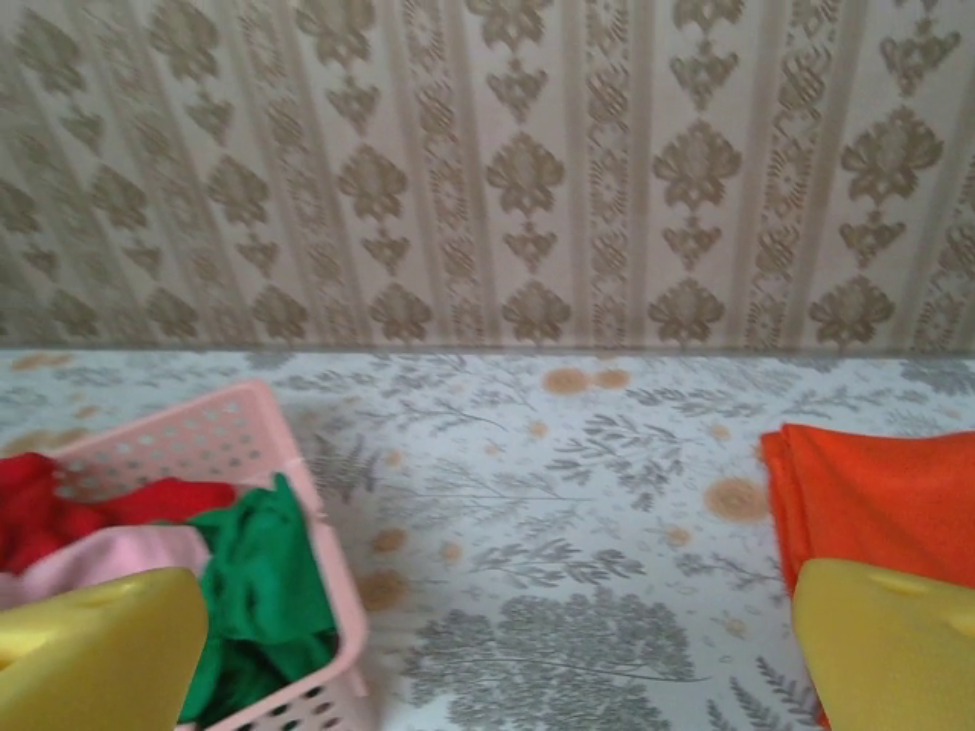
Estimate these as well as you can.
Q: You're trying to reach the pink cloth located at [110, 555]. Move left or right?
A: left
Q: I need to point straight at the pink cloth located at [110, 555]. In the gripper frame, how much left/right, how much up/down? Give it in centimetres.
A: left: 19.6 centimetres, down: 14.4 centimetres
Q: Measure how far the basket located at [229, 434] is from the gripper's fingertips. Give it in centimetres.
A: ~39.7 centimetres
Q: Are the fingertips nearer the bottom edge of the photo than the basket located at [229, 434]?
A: yes
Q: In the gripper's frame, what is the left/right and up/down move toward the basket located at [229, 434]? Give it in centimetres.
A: left: 19.3 centimetres, down: 16.0 centimetres
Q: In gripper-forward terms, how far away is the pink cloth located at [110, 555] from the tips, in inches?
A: ~6.5 inches
